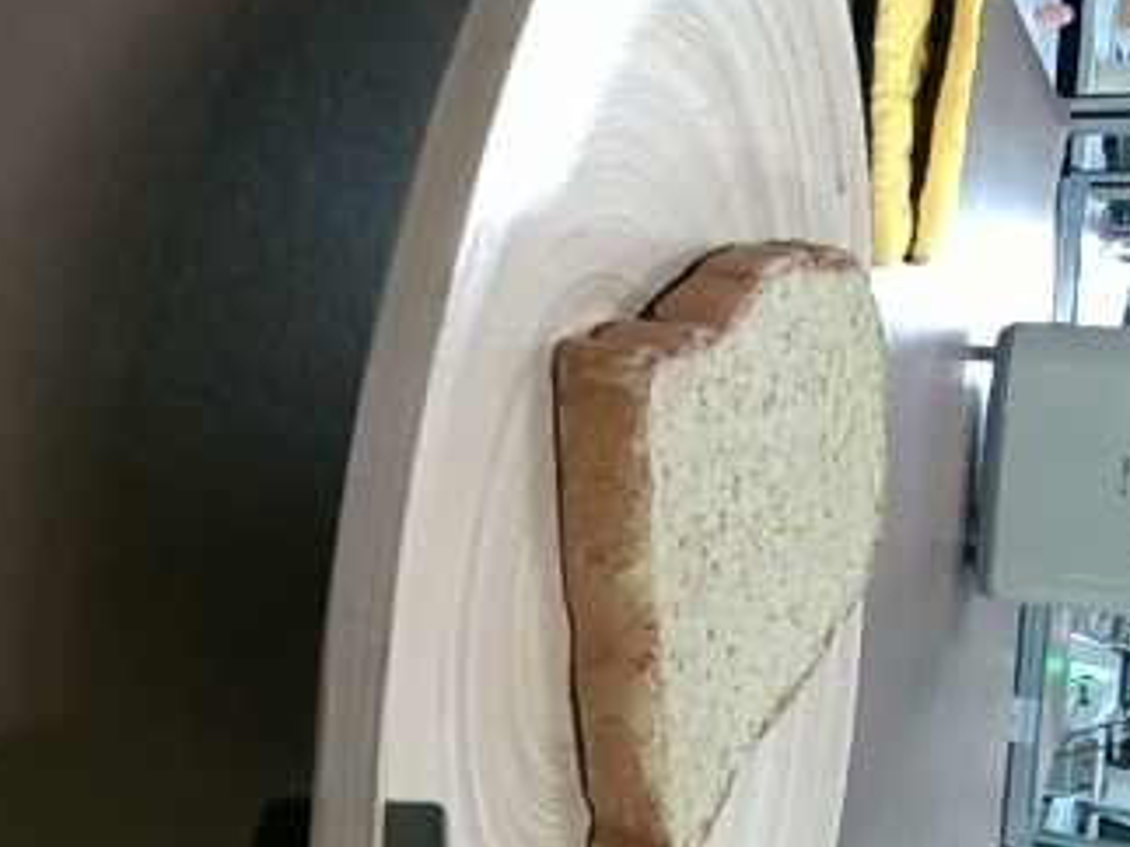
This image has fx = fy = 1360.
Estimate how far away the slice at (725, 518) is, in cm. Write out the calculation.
Real size ≈ 11.3 cm
Edges: (714, 253), (737, 773)
Size in the image = √((737 − 714)² + (773 − 253)²) = 521 px
Distance = focal length × real size ÷ size in the image = 1360 × 11.3 ÷ 521 = 29.5 cm
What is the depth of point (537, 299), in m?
0.235
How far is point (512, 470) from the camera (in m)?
0.234
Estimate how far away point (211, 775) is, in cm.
23.0
